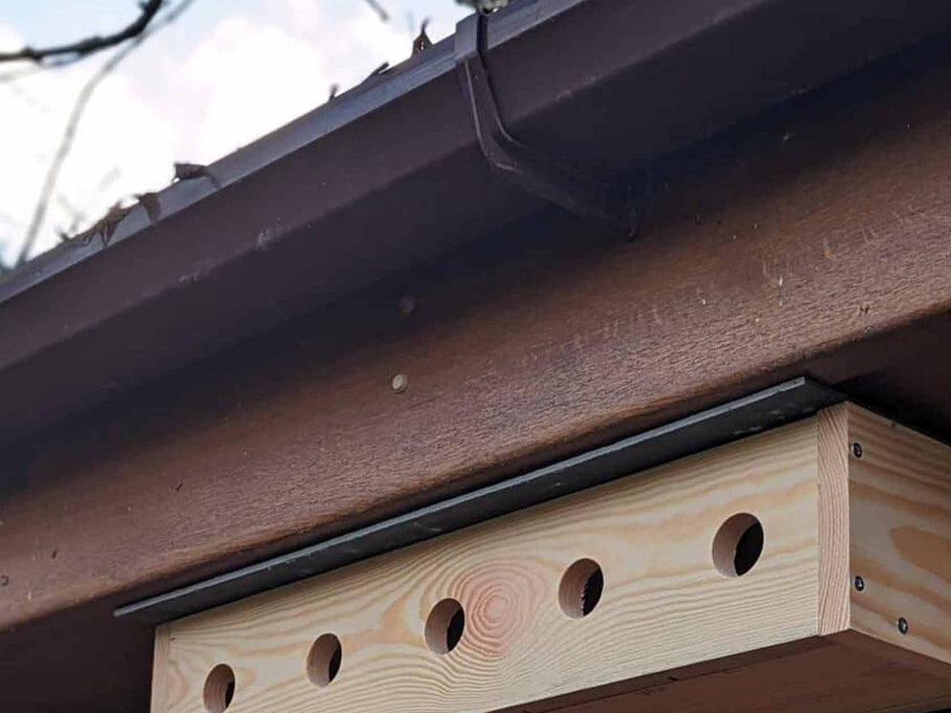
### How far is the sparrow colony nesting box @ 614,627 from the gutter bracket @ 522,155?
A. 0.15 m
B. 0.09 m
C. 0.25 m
C

